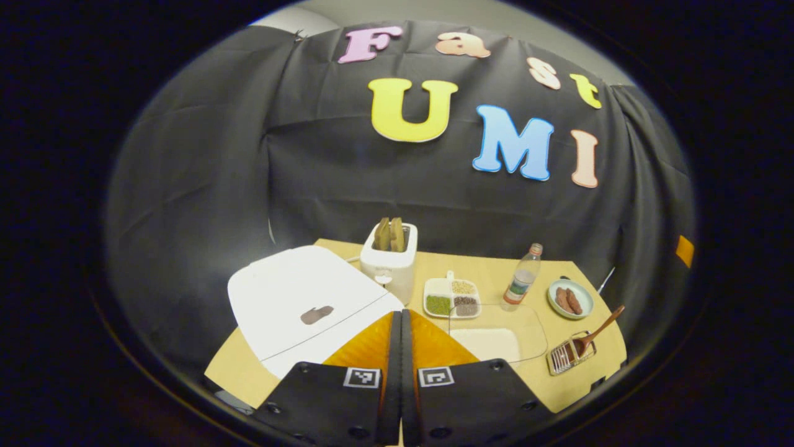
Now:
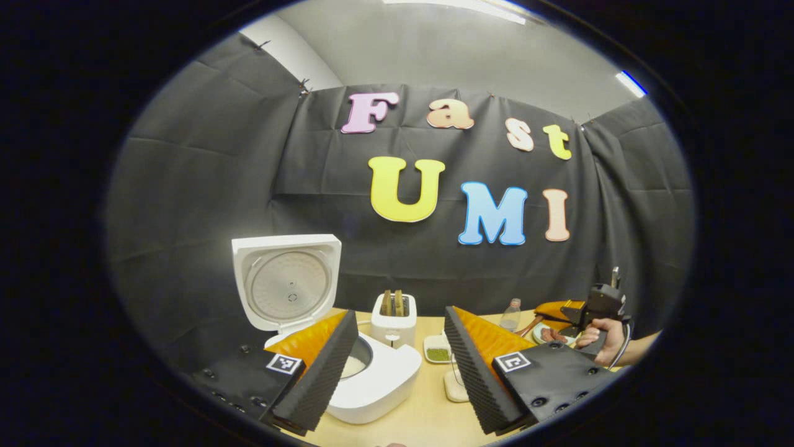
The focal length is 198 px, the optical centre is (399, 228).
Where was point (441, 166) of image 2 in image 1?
[454, 87]
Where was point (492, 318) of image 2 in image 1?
[507, 265]
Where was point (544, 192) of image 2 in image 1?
[573, 132]
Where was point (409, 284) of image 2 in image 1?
[415, 212]
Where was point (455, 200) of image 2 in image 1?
[470, 121]
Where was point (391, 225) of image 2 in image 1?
[395, 146]
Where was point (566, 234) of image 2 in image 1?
[594, 182]
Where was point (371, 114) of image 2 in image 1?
[371, 45]
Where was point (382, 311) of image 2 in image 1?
[375, 245]
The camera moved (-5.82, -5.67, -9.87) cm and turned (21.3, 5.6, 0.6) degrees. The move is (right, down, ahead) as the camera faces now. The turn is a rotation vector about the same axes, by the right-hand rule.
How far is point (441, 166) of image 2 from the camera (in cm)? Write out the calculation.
In image 1: (454, 87)
Lens distortion: too large to triangulate
Depth ≈ 89.3 cm
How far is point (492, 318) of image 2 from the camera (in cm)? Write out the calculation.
In image 1: (507, 265)
Lens distortion: too large to triangulate
Depth ≈ 77.3 cm
